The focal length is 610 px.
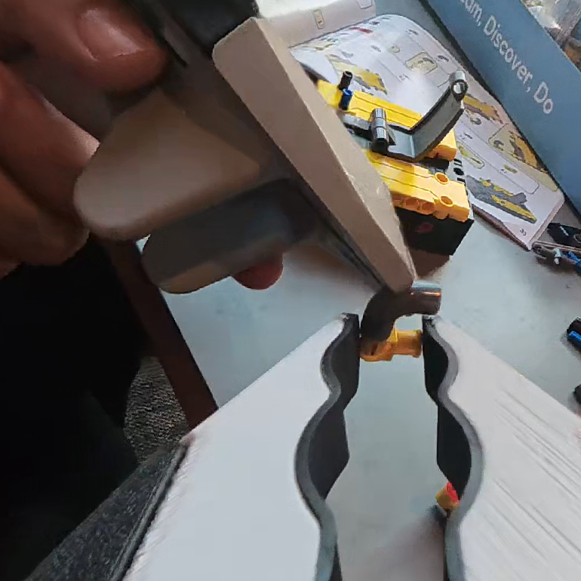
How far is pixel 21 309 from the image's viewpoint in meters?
0.36

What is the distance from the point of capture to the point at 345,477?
0.20 metres

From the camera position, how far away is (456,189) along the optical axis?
285 mm

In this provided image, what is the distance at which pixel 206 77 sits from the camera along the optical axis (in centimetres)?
14.9

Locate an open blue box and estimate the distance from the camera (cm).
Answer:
(535, 99), 39.9 cm

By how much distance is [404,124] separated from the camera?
312 mm

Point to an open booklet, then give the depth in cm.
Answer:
(379,52), 40.0 cm

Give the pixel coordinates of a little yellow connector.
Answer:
[393, 346]

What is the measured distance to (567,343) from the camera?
0.29m

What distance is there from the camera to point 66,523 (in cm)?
36.8
